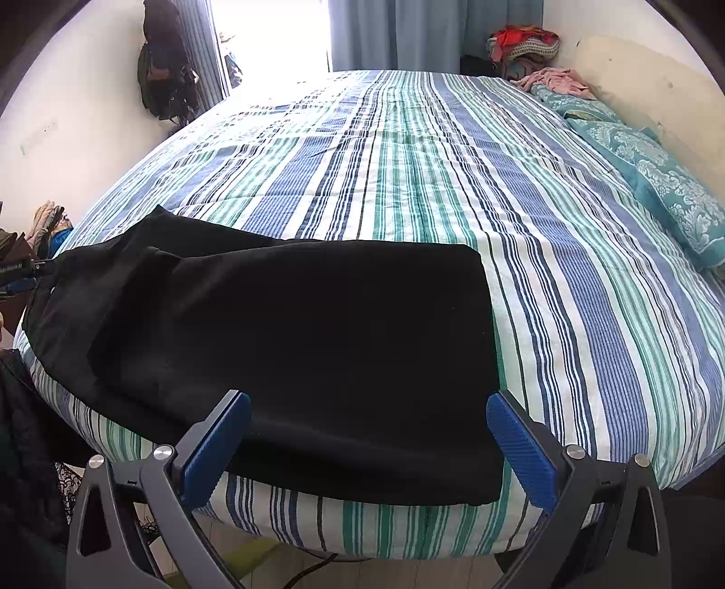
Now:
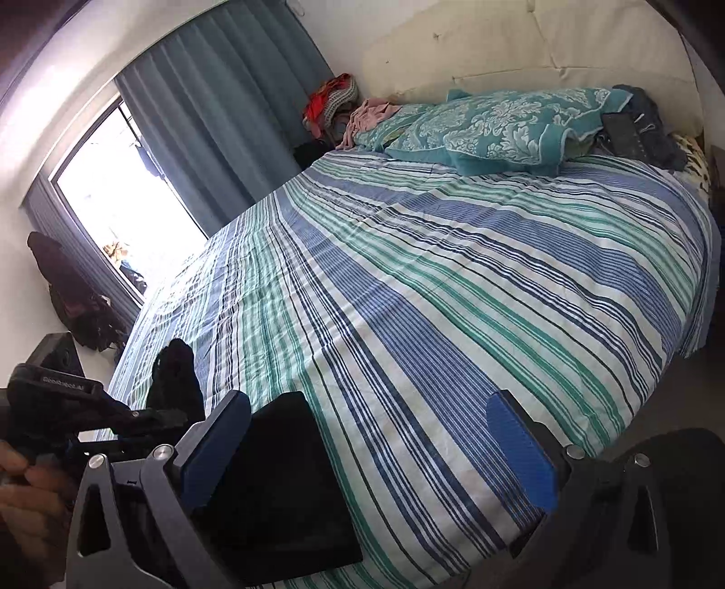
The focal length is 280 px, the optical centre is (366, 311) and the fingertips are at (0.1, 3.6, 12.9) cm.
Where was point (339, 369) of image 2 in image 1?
[516, 265]
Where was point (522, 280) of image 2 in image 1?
[667, 323]
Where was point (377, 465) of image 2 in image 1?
[541, 393]
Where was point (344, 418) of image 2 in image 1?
[516, 320]
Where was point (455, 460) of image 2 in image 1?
[600, 429]
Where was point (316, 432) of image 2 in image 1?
[489, 309]
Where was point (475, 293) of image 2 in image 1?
[639, 300]
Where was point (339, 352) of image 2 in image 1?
[517, 248]
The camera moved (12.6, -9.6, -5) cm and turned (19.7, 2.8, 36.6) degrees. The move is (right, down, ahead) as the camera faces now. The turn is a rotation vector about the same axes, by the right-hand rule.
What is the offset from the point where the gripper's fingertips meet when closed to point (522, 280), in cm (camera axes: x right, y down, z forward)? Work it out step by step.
Match in image 1: (667, 323)
Lens distortion: too large to triangulate
Depth ≈ 25.6 cm
Right of the camera ≈ 16.1 cm
Down from the camera ≈ -3.2 cm
From the fingertips = (right, down, depth) − fingertips = (16.1, -3.2, 25.6) − (0.1, 3.6, 12.9) = (16.0, -6.8, 12.7) cm
Between the fingers? no
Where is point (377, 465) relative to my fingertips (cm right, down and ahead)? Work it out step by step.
Match in image 1: (541, 393)
Lens distortion: too large to triangulate
Depth ≈ 19.6 cm
Right of the camera ≈ 0.8 cm
Down from the camera ≈ 12.2 cm
From the fingertips = (right, down, depth) − fingertips = (0.8, 12.2, 19.6) − (0.1, 3.6, 12.9) = (0.7, 8.6, 6.7) cm
Between the fingers? no
